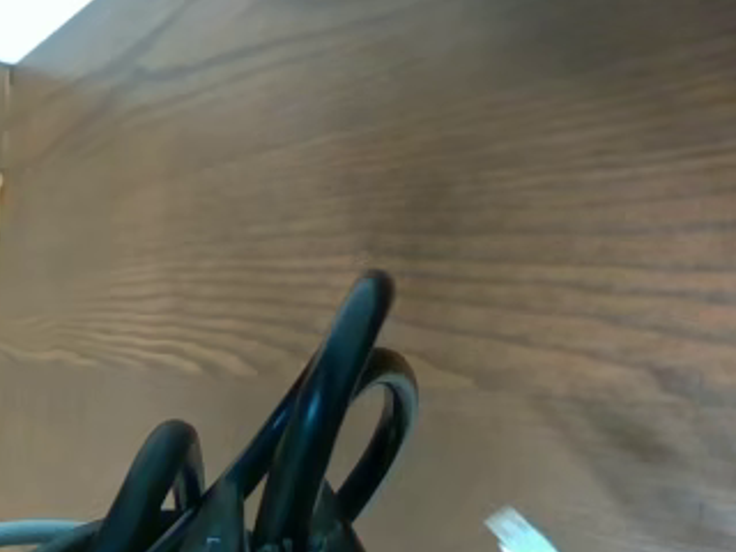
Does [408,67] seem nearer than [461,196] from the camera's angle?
No

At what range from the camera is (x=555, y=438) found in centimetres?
31.6

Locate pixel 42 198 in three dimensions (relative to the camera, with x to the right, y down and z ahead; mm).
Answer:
(-338, -81, 737)

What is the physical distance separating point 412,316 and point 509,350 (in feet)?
0.18

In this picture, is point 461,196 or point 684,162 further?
point 461,196

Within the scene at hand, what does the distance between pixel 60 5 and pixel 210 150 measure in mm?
322

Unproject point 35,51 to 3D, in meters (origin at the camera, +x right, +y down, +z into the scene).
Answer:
(-0.369, -0.251, 0.786)

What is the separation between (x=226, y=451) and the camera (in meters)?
0.47

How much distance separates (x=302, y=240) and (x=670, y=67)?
21.2 centimetres

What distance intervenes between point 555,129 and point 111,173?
42.3cm

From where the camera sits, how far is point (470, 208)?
0.36m

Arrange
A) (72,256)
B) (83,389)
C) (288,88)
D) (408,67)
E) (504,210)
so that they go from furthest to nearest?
(72,256)
(83,389)
(288,88)
(408,67)
(504,210)

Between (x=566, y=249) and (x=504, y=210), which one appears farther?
(x=504, y=210)

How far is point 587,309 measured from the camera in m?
0.31

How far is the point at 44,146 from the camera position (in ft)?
2.44

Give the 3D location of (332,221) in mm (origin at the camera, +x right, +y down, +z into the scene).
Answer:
(-21, -30, 421)

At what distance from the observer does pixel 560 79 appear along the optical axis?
0.33m

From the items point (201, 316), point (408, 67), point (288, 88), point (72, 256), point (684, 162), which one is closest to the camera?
point (684, 162)

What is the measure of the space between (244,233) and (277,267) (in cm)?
4.3

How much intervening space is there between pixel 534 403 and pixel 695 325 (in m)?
0.07

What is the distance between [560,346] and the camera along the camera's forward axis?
1.048 ft

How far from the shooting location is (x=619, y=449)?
0.978ft

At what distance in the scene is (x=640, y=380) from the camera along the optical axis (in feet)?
0.97
